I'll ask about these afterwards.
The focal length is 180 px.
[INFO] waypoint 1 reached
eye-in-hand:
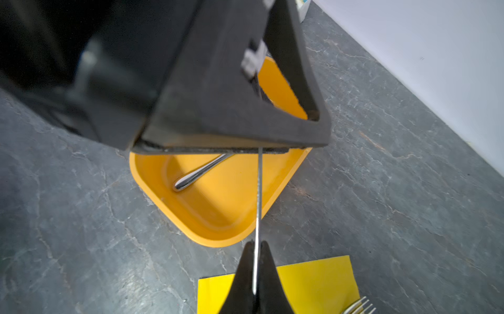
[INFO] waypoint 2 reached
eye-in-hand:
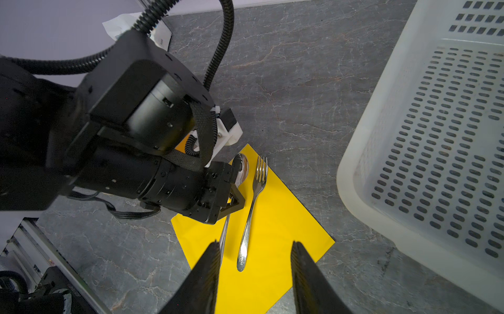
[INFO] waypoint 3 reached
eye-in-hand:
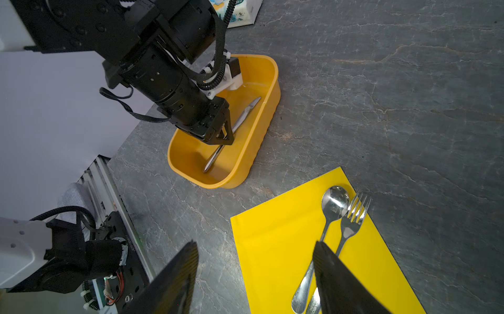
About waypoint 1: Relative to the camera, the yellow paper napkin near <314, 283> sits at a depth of 225 mm.
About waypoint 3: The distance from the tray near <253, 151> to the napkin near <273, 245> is 140 mm.
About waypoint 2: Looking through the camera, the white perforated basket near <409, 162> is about 238 mm away.
